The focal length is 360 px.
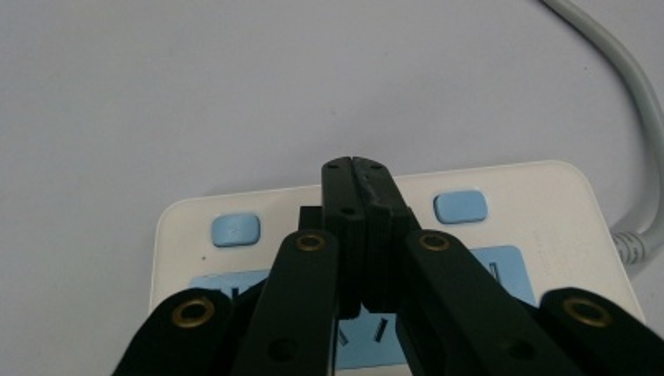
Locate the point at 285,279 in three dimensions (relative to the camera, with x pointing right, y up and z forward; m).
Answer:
(-0.008, -0.016, 0.063)

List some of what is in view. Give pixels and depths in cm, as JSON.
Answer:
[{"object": "blue switch", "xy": [234, 230], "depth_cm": 13.4}, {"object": "white power strip", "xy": [552, 226], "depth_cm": 13.0}]

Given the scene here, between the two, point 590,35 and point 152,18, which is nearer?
point 590,35

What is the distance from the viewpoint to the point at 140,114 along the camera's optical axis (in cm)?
19.4

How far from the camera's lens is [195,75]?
0.202 m

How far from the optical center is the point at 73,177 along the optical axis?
18.2cm

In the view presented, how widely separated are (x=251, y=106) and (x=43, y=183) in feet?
0.375

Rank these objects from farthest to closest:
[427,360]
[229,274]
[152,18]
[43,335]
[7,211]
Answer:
[152,18], [7,211], [43,335], [229,274], [427,360]

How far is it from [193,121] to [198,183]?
37mm

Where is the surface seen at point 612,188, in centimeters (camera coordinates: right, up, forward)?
(12.8, 0.0, 16.4)

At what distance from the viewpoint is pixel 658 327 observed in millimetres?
142

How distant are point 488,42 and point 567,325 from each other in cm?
18.1

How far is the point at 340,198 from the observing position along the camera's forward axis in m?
0.088

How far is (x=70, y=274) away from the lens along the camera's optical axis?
0.535 ft

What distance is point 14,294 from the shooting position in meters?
0.161

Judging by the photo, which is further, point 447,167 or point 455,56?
point 455,56

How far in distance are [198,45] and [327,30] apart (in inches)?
3.02

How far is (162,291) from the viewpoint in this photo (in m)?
0.129
